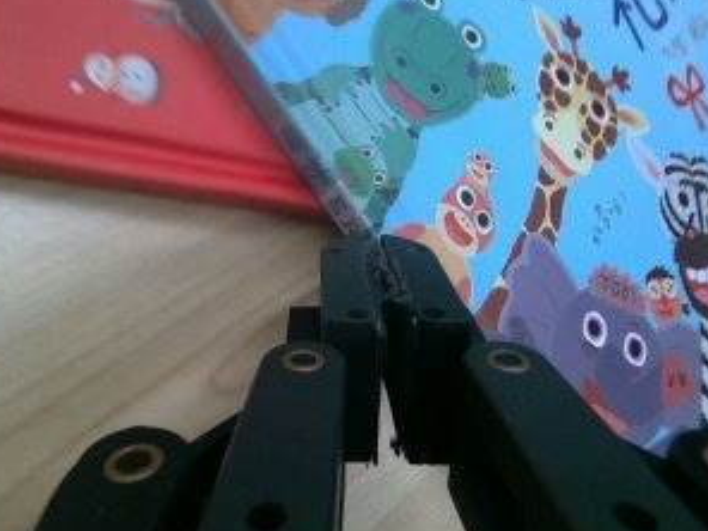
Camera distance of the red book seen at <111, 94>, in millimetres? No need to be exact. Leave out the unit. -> 96
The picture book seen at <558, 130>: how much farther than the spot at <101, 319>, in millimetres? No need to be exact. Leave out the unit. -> 56
